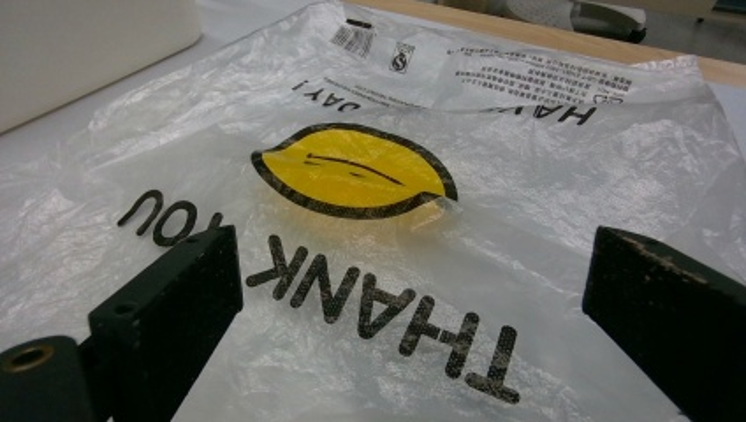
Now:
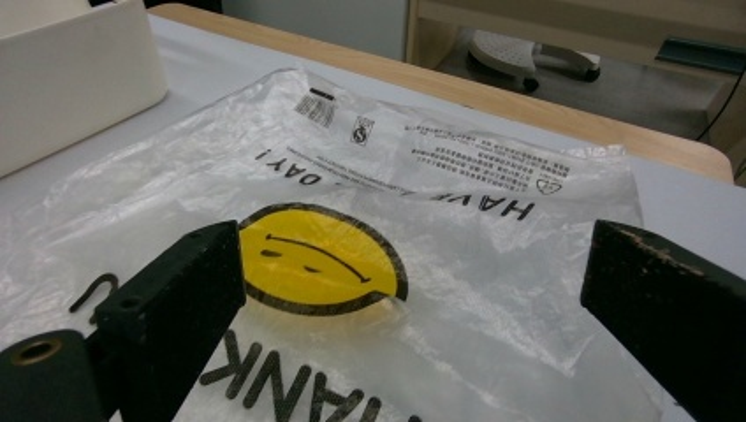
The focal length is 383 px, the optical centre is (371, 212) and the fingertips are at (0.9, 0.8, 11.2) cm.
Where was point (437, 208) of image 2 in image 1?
[486, 119]
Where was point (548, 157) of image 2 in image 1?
[607, 70]
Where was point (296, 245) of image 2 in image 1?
[338, 162]
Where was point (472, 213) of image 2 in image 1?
[525, 121]
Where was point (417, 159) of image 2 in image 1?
[462, 80]
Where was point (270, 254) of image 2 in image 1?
[313, 164]
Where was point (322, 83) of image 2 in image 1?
[359, 12]
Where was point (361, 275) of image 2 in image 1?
[407, 185]
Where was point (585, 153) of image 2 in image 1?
[648, 67]
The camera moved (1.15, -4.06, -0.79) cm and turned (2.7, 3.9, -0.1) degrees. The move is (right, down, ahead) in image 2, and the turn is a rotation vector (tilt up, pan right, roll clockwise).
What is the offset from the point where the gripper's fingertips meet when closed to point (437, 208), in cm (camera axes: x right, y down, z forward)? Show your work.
Same point in image 1: (486, 119)
Lens distortion: small
With the camera's turn undone = (486, 119) rotated by (-2.7, -3.9, 0.1) degrees = (457, 140)
Disparity in y = 140 − 208 = -68 px
Pixels from centre = 140 − 212 = -72 px
Depth = (focal length × move down − pixels from centre × move ahead) / disparity = (383 × (-4.06) − (-72) × (-0.79)) / (-68) = (-1554.98 − 56.88) / (-68) = -1611.86 / (-68) = 23.7 cm
Right of the camera = (x − centre x) × depth / focal length = (437 − 371) × 23.7 / 383 = 4.1 cm
Down from the camera = (y − centre y) × depth / focal length = (208 − 212) × 23.7 / 383 = -0.2 cm
From the fingertips = (right, down, depth) − fingertips = (4.1, -0.2, 23.7) − (0.9, 0.8, 11.2) = (3.2, -1.0, 12.5) cm
Between the fingers? no
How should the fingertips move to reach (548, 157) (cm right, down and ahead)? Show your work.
Same point in image 1: (607, 70)
Lens distortion: small
With the camera's turn undone = (607, 70) rotated by (-2.7, -3.9, 0.1) degrees = (569, 95)
Disparity in y = 95 − 157 = -62 px
Pixels from centre = 95 − 212 = -117 px
Depth = (focal length × move down − pixels from centre × move ahead) / disparity = (383 × (-4.06) − (-117) × (-0.79)) / (-62) = (-1554.98 − 92.43) / (-62) = -1647.41 / (-62) = 26.6 cm
Right of the camera = (x − centre x) × depth / focal length = (548 − 371) × 26.6 / 383 = 12.3 cm
Down from the camera = (y − centre y) × depth / focal length = (157 − 212) × 26.6 / 383 = -3.8 cm
From the fingertips = (right, down, depth) − fingertips = (12.3, -3.8, 26.6) − (0.9, 0.8, 11.2) = (11.4, -4.6, 15.4) cm
Between the fingers? no
